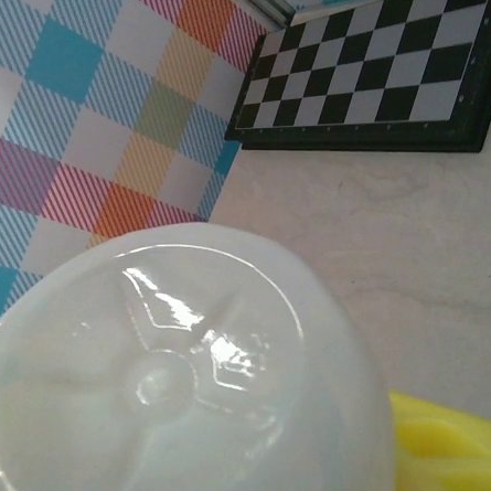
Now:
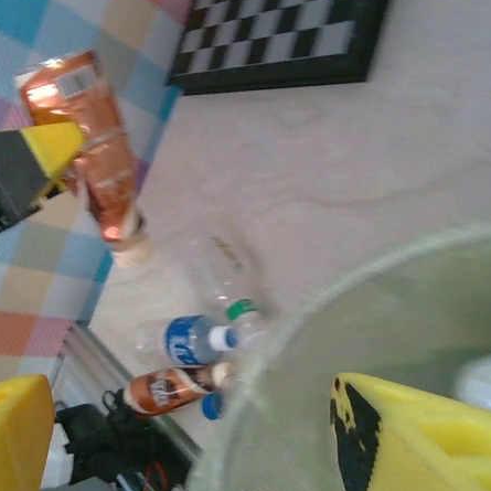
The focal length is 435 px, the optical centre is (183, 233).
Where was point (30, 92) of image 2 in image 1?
moved
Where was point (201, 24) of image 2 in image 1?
[267, 74]
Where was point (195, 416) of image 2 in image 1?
out of view
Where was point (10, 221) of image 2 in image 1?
moved
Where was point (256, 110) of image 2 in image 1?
[332, 175]
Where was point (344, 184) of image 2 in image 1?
[452, 280]
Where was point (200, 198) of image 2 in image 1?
hidden
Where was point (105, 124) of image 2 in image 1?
moved
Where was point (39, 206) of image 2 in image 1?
moved
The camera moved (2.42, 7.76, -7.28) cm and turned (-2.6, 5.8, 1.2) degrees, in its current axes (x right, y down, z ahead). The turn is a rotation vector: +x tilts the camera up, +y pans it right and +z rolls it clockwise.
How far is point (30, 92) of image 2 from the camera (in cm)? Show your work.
Same point in image 1: it moved, so can't triangulate
Estimated depth ~ 28.6 cm
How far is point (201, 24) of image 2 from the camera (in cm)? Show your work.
Same point in image 1: (267, 74)
Lens distortion: small
Corrected for the turn = (267, 74) rotated by (2.6, -5.8, -1.2) degrees = (220, 52)
Disparity in y = 52 - 24 = 28 px
Pixels from centre = 52 - 233 = -181 px
Depth = (focal length * move down - pixels from centre * move ahead) / disparity = (435 * 7.76 - (-181) * (-7.28)) / 28 = (3375.6 - 1317.68) / 28 = 2057.92 / 28 = 73.5 cm
